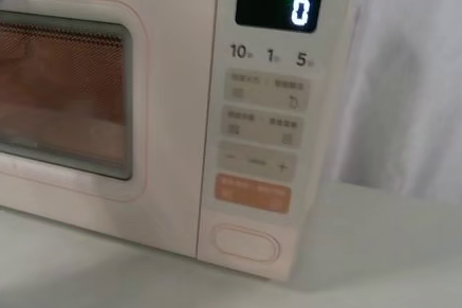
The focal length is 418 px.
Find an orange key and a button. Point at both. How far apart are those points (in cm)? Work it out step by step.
Orange key: at (252, 195), depth ≈ 32.0 cm
Button: at (246, 245), depth ≈ 34.1 cm
Offset in the image plane ≈ 4.1 cm
Depth offset = 34.1 − 32.0 = 2.1 cm
Straight-line distance = √(offset in the image plane² + depth offset²) = √(4.1² + 2.1²) = 4.6 cm
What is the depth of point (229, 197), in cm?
32.7
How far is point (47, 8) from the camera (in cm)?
30.9
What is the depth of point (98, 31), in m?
0.307
